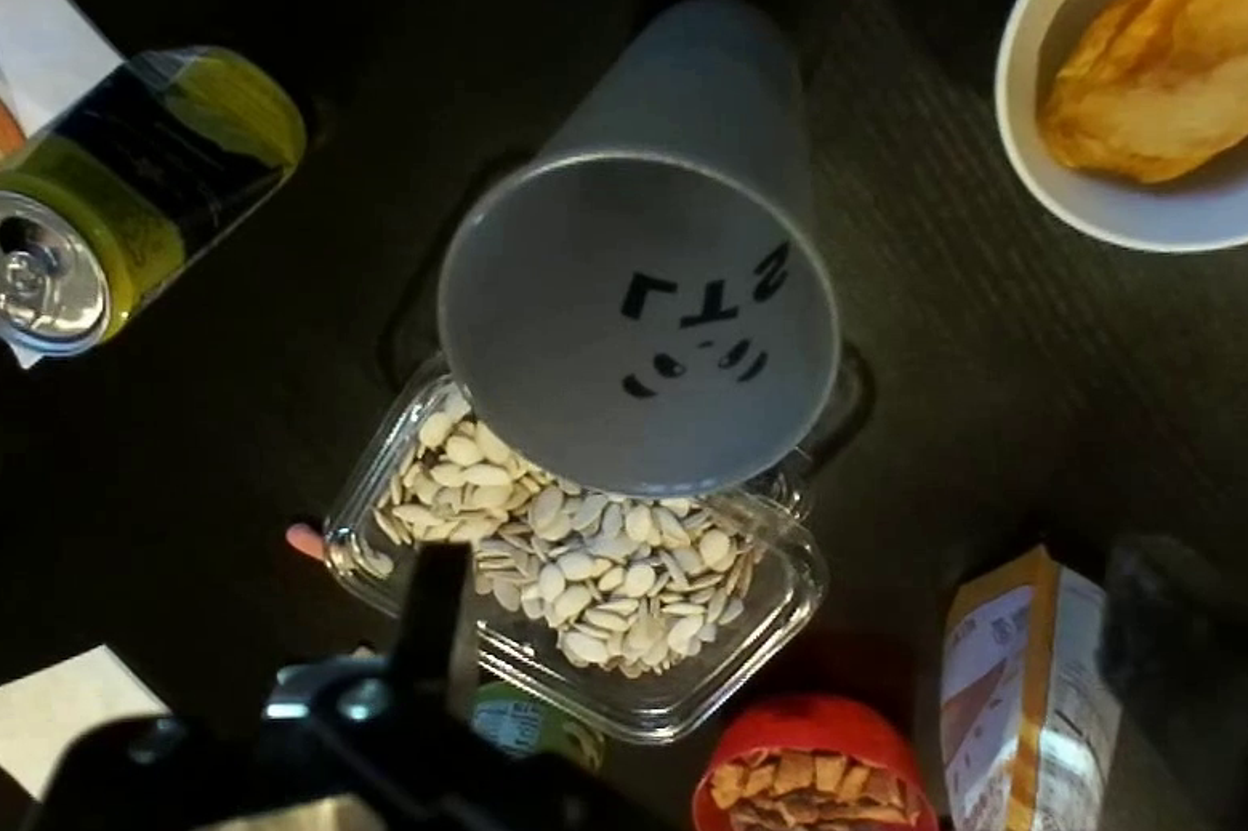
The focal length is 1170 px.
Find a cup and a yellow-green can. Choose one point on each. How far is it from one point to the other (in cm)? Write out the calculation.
Cup: at (635, 287), depth ~ 37.3 cm
Yellow-green can: at (79, 228), depth ~ 33.9 cm
Gap in the image plane ~ 16.2 cm
Depth gap = 37.3 - 33.9 = 3.4 cm
Straight-line distance = sqrt(gap in the image plane**2 + depth gap**2) = sqrt(16.2**2 + 3.4**2) = 16.6 cm
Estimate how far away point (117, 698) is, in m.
0.724
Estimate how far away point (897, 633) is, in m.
0.557
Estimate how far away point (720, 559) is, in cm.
49.1
